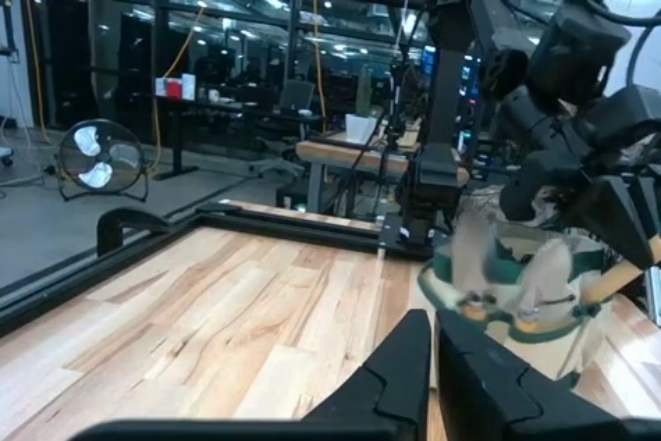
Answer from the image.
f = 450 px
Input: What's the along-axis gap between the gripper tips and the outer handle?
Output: approx. 225mm
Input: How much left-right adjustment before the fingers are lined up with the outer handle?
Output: 169mm right
